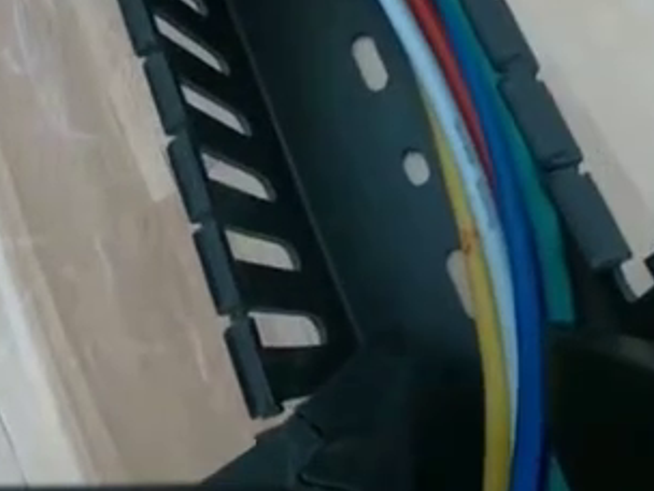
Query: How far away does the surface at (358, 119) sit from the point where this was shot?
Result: 0.120 m.
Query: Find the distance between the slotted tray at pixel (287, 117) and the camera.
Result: 0.125 m.
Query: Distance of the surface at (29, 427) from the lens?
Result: 0.133 m.
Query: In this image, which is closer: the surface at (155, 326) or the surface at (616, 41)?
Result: The surface at (616, 41).
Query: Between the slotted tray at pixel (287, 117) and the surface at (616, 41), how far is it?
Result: 0.057 m.
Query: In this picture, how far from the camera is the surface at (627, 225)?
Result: 0.102 m.
